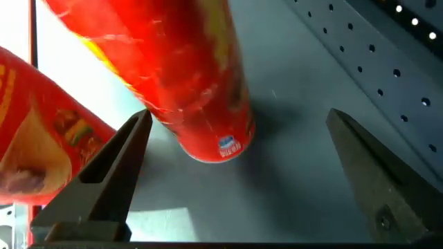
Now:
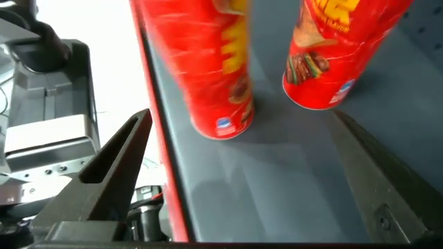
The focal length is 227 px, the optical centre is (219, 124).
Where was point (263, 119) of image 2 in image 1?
[161, 177]
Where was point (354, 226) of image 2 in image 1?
out of view
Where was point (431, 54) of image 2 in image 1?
[365, 81]
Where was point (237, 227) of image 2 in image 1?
out of view
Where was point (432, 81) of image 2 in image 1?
[369, 114]
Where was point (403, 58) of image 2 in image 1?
[336, 85]
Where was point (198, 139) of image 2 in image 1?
hidden
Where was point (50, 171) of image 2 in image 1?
out of view
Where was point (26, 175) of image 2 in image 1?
out of view
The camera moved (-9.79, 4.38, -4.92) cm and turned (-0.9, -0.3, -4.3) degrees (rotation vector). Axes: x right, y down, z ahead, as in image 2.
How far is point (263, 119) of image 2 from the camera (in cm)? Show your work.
Match in image 1: (161, 177)
Lens distortion: small
Without the rotation = (161, 177) rotated by (0.9, 0.3, 4.3) degrees = (159, 169)
Parallax in x = 159 − 263 = -104 px
Pixels from centre = 159 − 219 = -60 px
Depth = (focal length × move right − pixels from centre × move ahead) / parallax = (227 × (-9.79) − (-60) × (-4.92)) / (-104) = (-2222.33 − 295.2) / (-104) = -2517.53 / (-104) = 24.2 cm
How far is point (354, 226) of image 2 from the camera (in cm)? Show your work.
Match in image 1: out of view, so can't triangulate
Depth ≈ 19.3 cm
